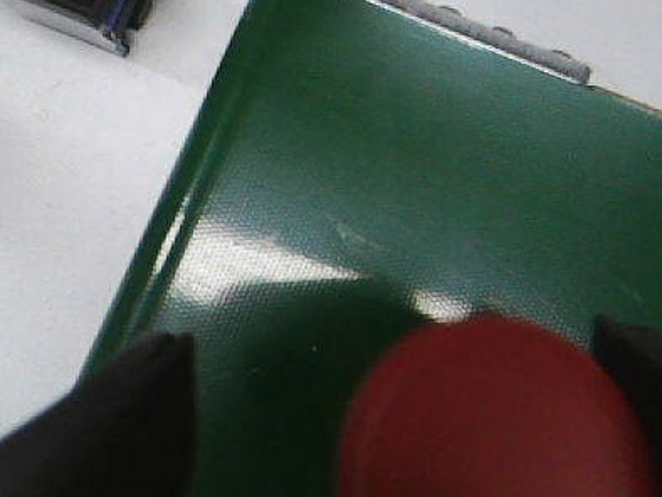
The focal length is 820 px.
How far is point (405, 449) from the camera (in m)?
0.098
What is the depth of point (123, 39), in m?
0.247
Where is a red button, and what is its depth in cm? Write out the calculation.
Location: (496, 481)
Edge pixels: (338, 475), (652, 475)
Size in pixels = 652 - 338 = 314 px
Real size ≈ 3.8 cm
Distance from the camera = focal length · real size / size in pixels = 820 · 3.8 / 314 = 9.9 cm
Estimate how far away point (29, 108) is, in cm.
24.8
